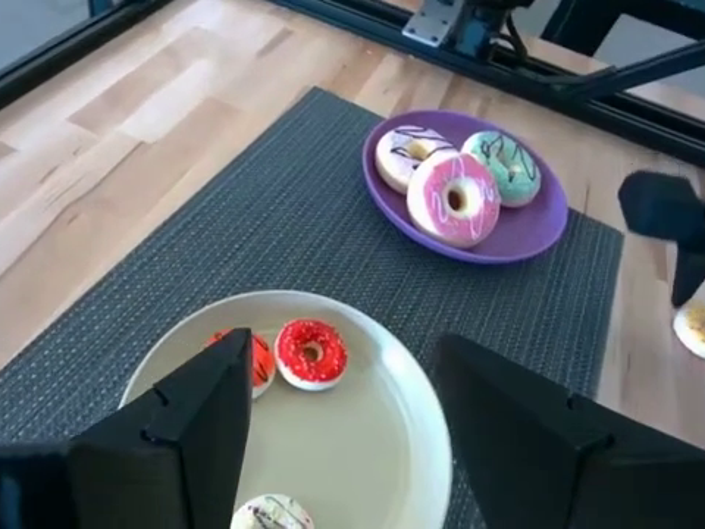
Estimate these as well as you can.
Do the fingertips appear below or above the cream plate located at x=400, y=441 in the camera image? Above
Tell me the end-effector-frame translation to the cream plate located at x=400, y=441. Right: 5.1 cm, then down: 16.2 cm, then forward: 16.4 cm
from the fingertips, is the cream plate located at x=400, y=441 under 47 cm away Yes
